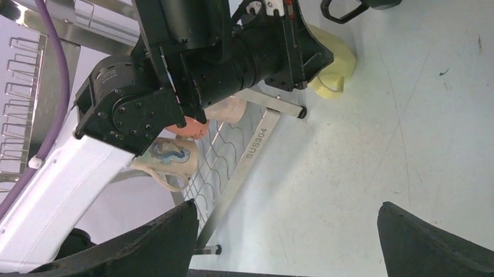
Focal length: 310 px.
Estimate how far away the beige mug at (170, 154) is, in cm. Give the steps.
Real size: about 11.3 cm
Edge pixels: (156, 179), (181, 138)
Size in pixels = sqrt((181 - 156)^2 + (179 - 138)^2) = 48 px
Depth = focal length * real size / size in pixels = 310 * 11.3 / 48 = 73.0 cm
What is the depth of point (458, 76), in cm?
36.8
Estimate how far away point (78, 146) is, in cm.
27.2
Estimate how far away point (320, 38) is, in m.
0.417
